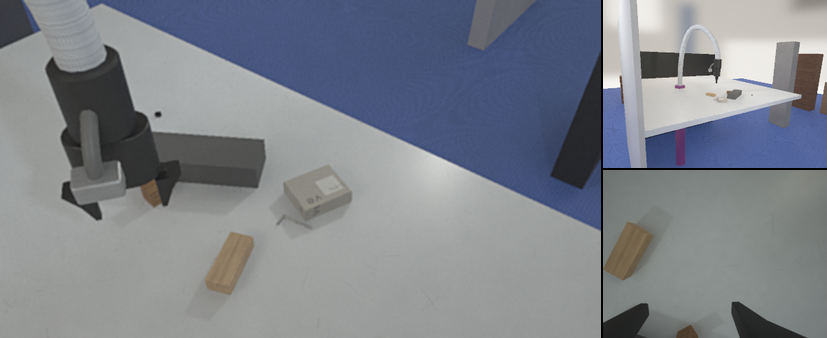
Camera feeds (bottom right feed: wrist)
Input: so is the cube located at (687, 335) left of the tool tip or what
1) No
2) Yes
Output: 2)
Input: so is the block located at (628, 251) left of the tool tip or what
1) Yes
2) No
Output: 1)
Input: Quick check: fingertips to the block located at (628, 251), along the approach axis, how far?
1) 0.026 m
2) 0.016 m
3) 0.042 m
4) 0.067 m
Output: 4)
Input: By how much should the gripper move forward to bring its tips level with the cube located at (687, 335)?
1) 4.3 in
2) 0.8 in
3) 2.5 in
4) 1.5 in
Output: 3)
